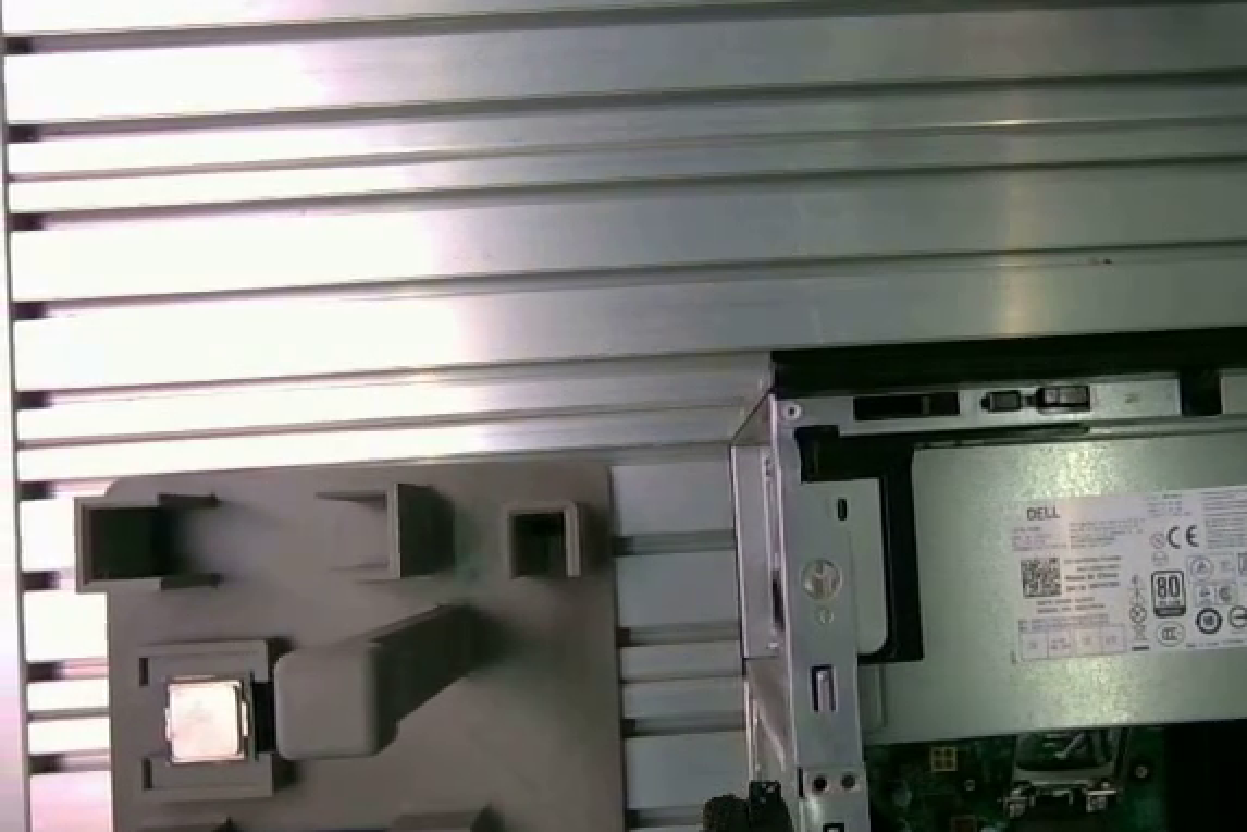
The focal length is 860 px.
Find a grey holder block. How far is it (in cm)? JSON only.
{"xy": [344, 691], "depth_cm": 23.2}
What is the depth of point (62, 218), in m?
0.383
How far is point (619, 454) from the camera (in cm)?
38.3
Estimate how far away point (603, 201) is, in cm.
38.7
